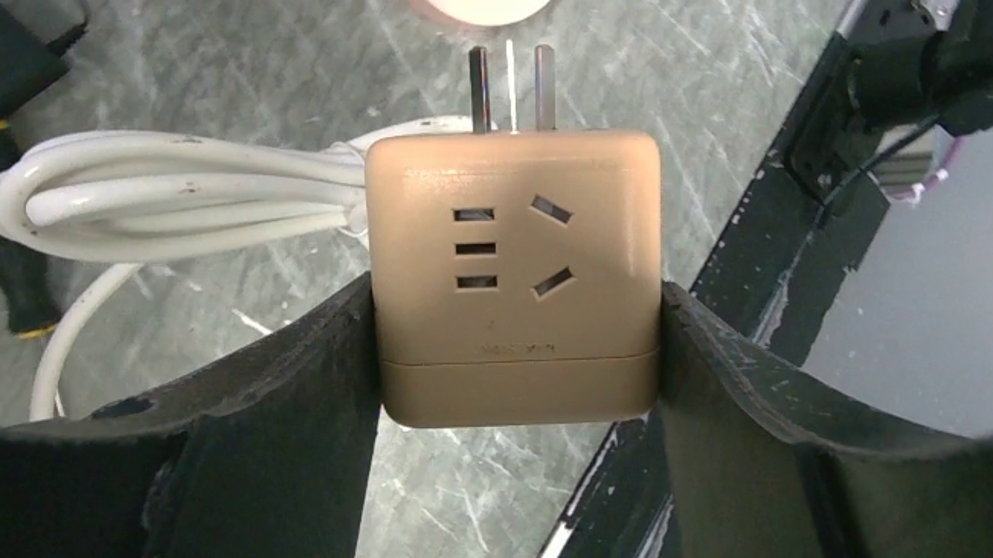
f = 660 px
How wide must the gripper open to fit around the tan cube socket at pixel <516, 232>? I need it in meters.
About 0.054 m

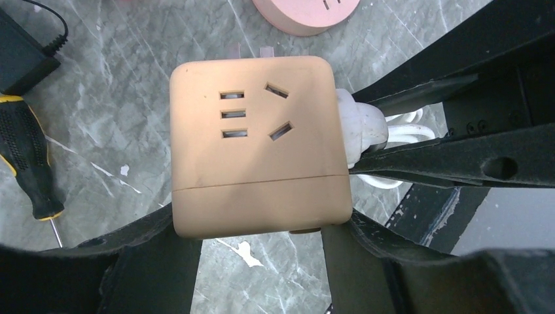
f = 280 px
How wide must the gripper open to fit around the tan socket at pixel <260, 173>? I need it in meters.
About 0.053 m

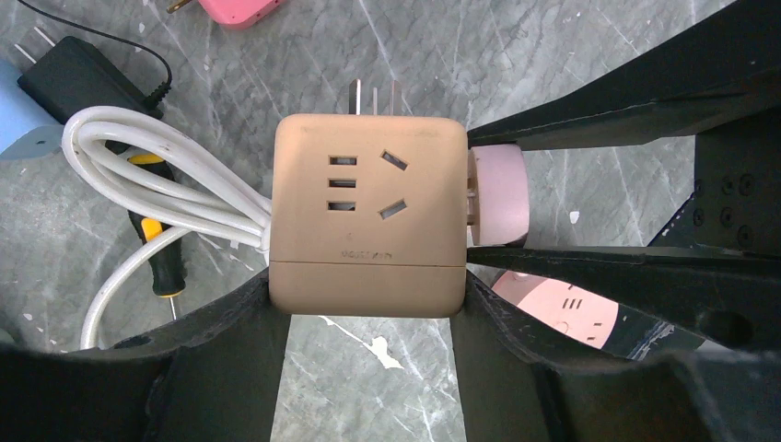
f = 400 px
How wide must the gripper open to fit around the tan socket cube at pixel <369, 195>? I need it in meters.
About 0.054 m

